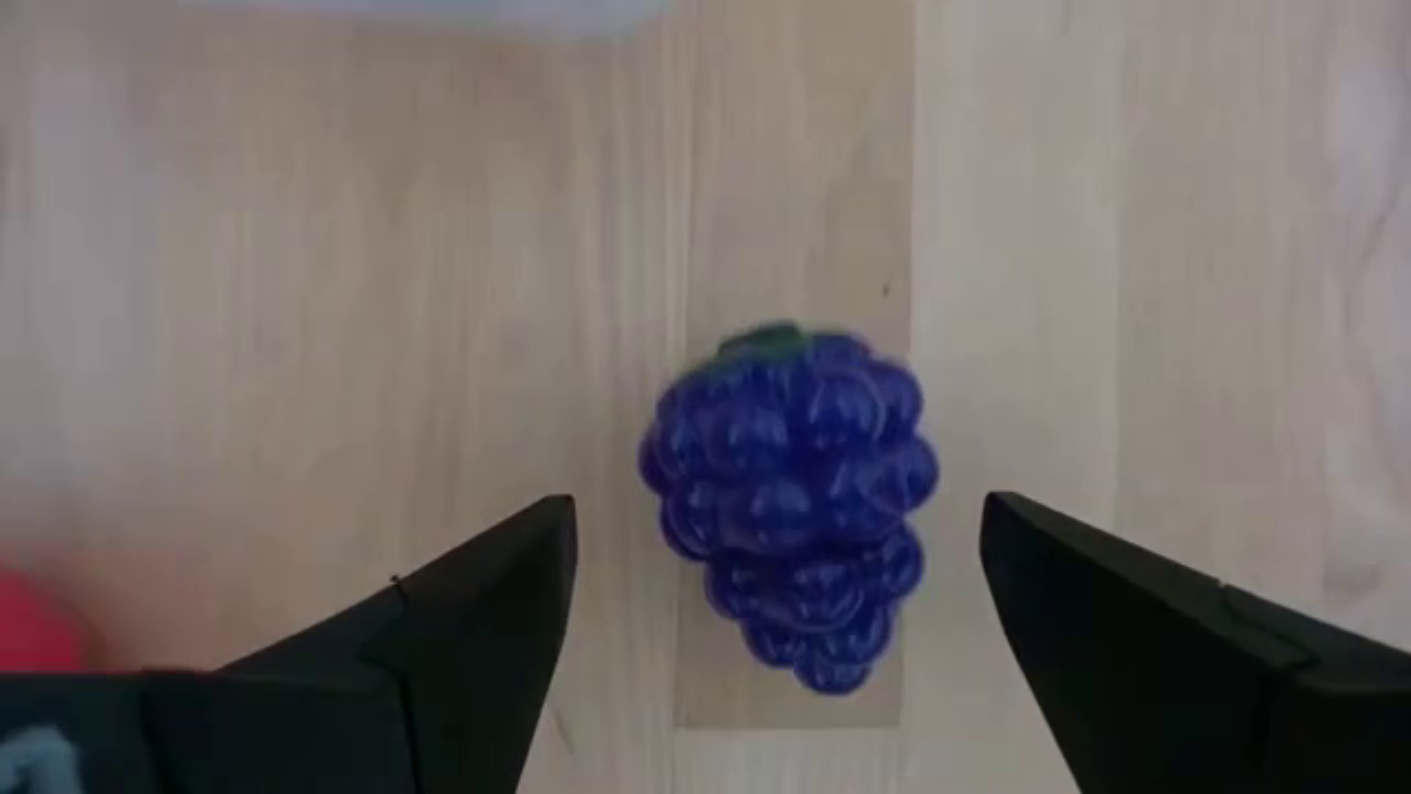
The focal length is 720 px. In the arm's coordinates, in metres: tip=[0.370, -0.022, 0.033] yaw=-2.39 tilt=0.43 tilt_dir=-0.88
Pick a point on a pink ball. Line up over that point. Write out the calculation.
Pink ball: pixel (40, 638)
Where the gripper would land: (776, 521)
Error right in the picture ≈ -0.125 m
Error up in the picture ≈ -0.023 m
Picture right, in the arm's axes = (cos(yaw), sin(yaw)) = (cos(-2.39), sin(-2.39)) = (-0.731, -0.683)
Picture up, in the arm's axes = (-sin(yaw), cos(yaw)) = (0.683, -0.731)
Move = error right × picture right + error up × picture up = -0.125 × (-0.731, -0.683) + (-0.023) × (0.683, -0.731) = (0.076, 0.102) m
New position = tip + move = (0.370, -0.022) + (0.076, 0.102) = (0.446, 0.080) m
Length of the move = √(0.076² + 0.102²) = 0.127 m
Lined up already (within 0.02 m)? 0.127 ≥ 0.02, so no
